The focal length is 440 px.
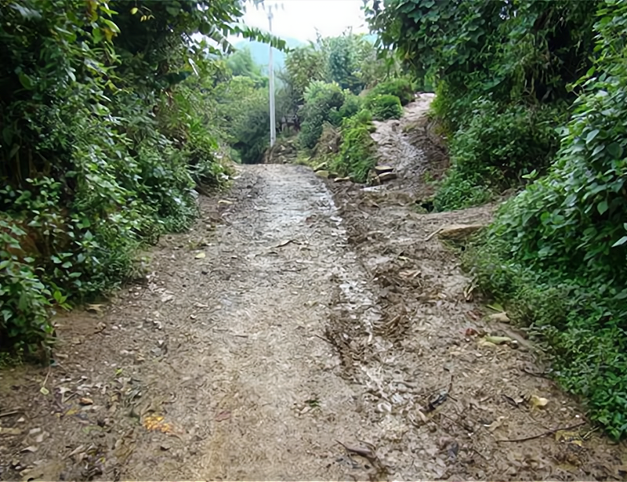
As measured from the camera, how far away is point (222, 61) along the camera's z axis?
30.3 ft

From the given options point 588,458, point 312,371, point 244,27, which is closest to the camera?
point 588,458

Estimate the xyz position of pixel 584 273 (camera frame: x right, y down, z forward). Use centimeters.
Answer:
(179, 21, 294)

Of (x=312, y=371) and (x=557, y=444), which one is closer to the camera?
(x=557, y=444)

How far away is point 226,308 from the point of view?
136 inches

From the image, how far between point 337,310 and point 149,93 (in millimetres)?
3684

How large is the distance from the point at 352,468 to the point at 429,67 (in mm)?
6197

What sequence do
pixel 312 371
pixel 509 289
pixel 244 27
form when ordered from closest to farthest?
pixel 312 371 < pixel 509 289 < pixel 244 27

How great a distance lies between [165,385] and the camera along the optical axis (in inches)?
99.9

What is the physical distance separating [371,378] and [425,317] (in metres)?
0.76

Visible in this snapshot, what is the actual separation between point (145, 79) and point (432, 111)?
508 cm

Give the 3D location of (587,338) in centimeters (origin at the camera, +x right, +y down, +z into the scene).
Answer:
(155, 55, 251)

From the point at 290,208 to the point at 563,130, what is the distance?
11.7 ft

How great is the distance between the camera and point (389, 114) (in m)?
10.6

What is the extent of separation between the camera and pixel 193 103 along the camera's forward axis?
7055 millimetres

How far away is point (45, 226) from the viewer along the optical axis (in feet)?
9.37

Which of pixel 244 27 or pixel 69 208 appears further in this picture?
pixel 244 27

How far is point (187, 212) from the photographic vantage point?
17.4ft

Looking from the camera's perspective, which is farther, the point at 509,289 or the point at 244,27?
the point at 244,27

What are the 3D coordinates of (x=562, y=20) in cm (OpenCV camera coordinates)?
(285, -252, 510)

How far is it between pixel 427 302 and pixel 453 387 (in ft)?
3.05

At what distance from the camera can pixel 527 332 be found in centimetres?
282

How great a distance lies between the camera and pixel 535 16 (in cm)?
521
